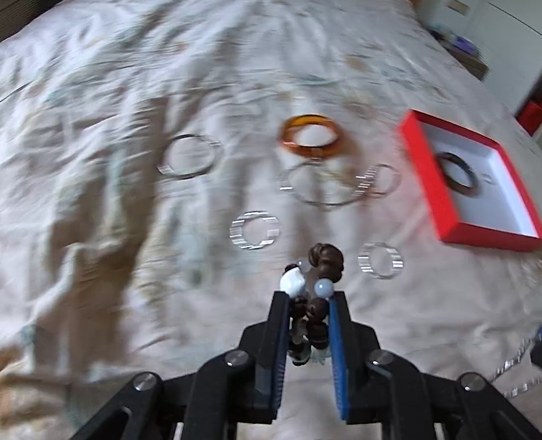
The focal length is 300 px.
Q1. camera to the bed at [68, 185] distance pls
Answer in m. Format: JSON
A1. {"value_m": 0.250}

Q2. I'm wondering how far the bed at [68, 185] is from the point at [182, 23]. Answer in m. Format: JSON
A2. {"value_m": 0.528}

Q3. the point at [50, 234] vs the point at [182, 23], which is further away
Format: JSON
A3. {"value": "point at [182, 23]"}

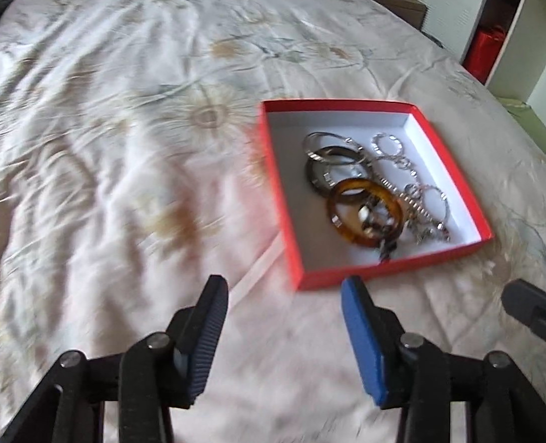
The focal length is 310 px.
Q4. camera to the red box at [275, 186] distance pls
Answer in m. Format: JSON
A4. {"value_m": 0.265}

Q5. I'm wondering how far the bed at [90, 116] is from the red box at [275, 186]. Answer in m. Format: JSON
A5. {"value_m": 0.296}

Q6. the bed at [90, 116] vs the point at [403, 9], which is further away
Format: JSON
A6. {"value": "point at [403, 9]"}

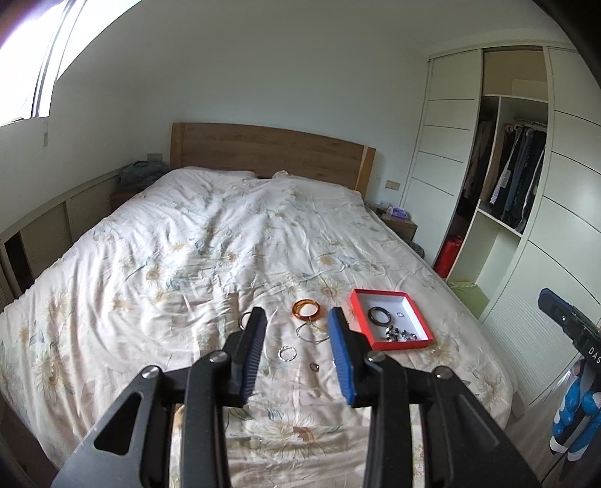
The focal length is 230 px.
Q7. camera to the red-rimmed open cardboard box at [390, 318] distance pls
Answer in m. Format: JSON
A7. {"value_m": 0.620}

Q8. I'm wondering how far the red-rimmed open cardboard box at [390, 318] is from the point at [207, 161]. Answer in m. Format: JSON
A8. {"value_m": 1.882}

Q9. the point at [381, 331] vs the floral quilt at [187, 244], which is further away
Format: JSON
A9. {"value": "floral quilt at [187, 244]"}

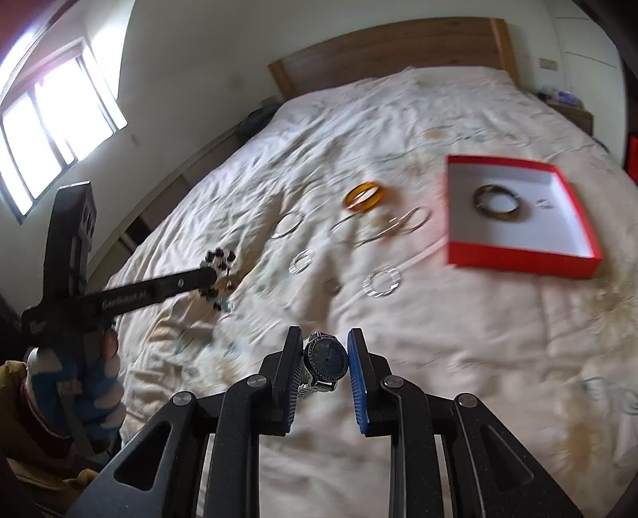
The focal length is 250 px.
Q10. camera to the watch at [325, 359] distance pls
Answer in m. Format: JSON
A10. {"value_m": 0.110}

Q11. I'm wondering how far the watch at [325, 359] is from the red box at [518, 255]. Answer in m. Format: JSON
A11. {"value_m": 0.223}

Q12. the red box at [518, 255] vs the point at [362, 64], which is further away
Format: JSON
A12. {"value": "point at [362, 64]"}

